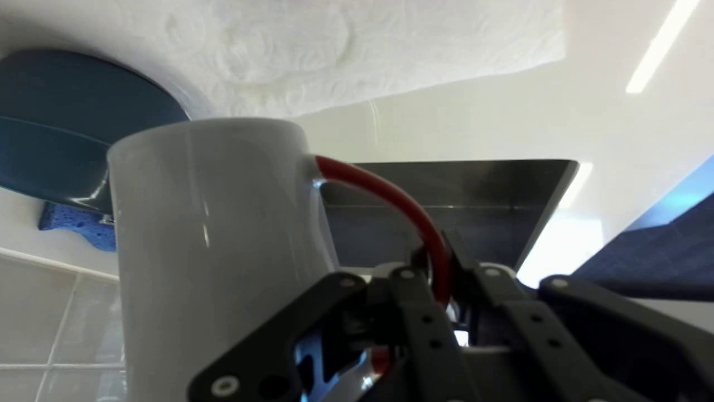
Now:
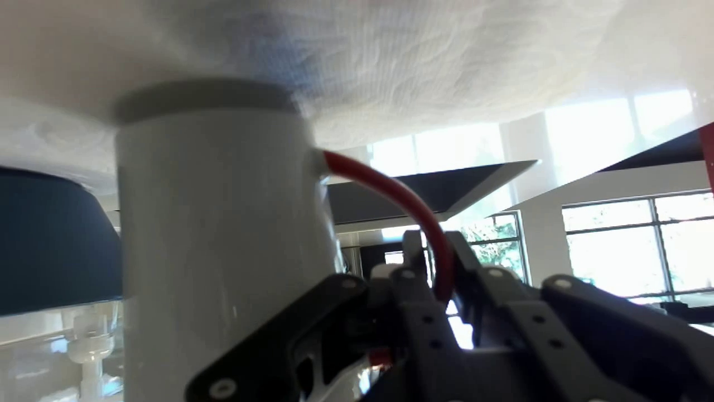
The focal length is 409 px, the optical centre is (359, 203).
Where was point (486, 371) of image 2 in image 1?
on the gripper
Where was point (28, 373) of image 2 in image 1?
[109, 308]
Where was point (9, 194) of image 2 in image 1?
[141, 89]
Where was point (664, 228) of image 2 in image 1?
out of view
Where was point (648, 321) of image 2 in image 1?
on the gripper
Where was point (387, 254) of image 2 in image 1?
hidden
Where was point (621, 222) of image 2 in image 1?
out of view
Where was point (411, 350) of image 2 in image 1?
on the gripper
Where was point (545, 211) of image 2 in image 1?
hidden
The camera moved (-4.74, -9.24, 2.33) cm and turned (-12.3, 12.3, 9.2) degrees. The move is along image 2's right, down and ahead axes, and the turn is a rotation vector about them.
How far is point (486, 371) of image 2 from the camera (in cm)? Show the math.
Same point in image 1: it moves with the camera, so can't triangulate
Depth ≈ 8.9 cm
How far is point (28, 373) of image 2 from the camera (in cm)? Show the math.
Same point in image 1: (109, 308)
Lens distortion: small
Corrected for the turn = (109, 308) rotated by (12.3, -12.3, -9.2) degrees = (1, 278)
Parallax in y = 278 − 373 = -95 px
Pixels from centre = 278 − 203 = 75 px
Depth = (focal length × move down − pixels from centre × move ahead) / parallax = (409 × (-9.24) − 75 × 2.33) / (-95) = (-3779.16 − 174.75) / (-95) = -3953.91 / (-95) = 41.6 cm
